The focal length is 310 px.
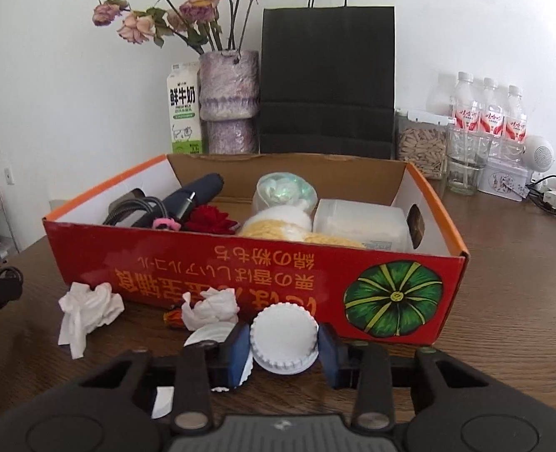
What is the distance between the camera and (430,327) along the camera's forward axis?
0.564 ft

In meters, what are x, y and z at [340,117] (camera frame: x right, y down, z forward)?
(0.114, -0.202, 0.544)

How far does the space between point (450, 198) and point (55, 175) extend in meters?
1.28

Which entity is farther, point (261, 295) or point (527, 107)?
point (527, 107)

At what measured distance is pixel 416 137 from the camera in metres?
0.52

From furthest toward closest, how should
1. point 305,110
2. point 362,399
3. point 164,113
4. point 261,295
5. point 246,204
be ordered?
point 164,113 → point 305,110 → point 246,204 → point 261,295 → point 362,399

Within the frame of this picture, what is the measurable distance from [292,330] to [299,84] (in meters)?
0.52

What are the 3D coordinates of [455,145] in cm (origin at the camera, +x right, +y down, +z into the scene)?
(31.6, -15.2, 48.1)

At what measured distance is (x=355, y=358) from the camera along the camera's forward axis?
0.302 feet

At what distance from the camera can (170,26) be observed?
1.753ft

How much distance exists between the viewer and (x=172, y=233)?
184 millimetres

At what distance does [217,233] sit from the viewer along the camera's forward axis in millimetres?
292

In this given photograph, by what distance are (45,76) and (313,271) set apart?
1236 millimetres

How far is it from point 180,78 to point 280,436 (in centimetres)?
70.9

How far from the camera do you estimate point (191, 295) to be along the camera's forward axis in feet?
0.67

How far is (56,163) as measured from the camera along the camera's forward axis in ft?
3.13

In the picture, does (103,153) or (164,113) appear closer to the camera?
(164,113)
